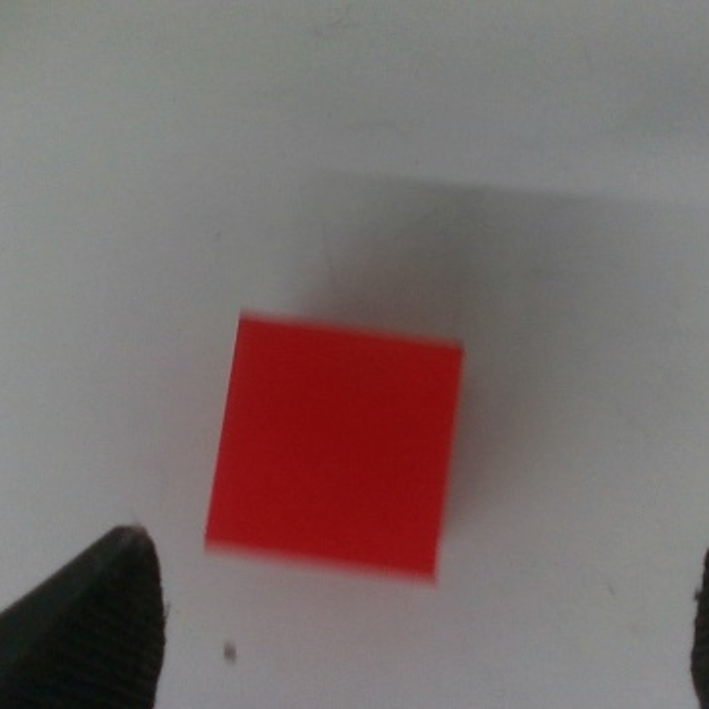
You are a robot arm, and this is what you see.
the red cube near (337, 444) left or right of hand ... left
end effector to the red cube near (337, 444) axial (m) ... 0.070
